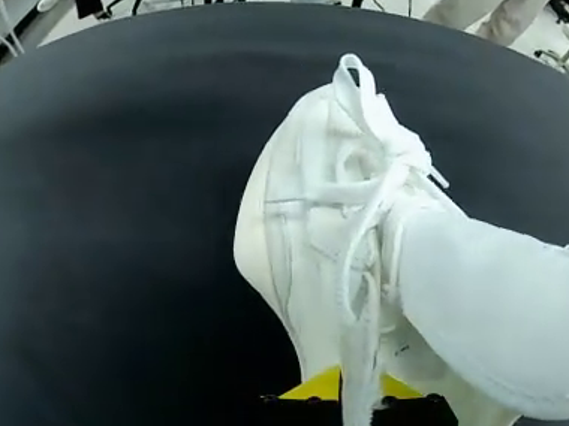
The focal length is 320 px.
Query: How far into the scene is the surface at (x=132, y=156), counting from the camera?
(A) 17.3 cm (B) 28.3 cm
Result: (B) 28.3 cm
Query: How far into the scene is the surface at (x=156, y=344), counting from the camera?
(A) 9.8 cm (B) 21.3 cm
Result: (B) 21.3 cm
Query: How far into the scene is the surface at (x=568, y=242), counting from the camera?
(A) 5.8 cm (B) 24.0 cm (C) 11.8 cm (D) 2.9 cm
Result: (B) 24.0 cm
Query: How far into the scene is the surface at (x=196, y=71), counting from the camera?
(A) 33.1 cm (B) 17.7 cm (C) 9.4 cm
Result: (A) 33.1 cm
Query: How far into the scene is the surface at (x=342, y=12), counting from the camera?
(A) 58.5 cm (B) 38.7 cm
Result: (B) 38.7 cm
Query: How far into the scene is the surface at (x=117, y=189), counting from the camera?
(A) 56.3 cm (B) 26.9 cm (C) 12.9 cm
Result: (B) 26.9 cm
Query: What's the distance to the surface at (x=225, y=41) from the camera position?
(A) 168.2 cm (B) 77.2 cm (C) 35.4 cm
Result: (C) 35.4 cm
